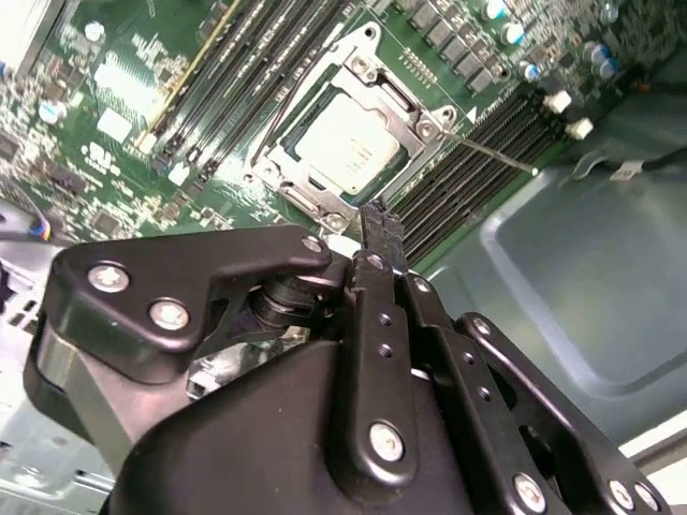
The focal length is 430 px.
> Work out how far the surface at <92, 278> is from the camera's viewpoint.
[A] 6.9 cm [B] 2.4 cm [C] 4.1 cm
[A]
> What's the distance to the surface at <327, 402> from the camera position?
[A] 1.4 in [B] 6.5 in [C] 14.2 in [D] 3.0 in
[D]
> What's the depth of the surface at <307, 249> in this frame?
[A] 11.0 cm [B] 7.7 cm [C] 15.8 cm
[A]
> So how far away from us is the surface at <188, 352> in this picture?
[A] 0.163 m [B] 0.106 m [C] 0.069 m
[C]
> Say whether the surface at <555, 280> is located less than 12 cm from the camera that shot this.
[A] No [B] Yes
[A]
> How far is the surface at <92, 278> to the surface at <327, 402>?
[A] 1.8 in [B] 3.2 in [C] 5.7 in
[A]
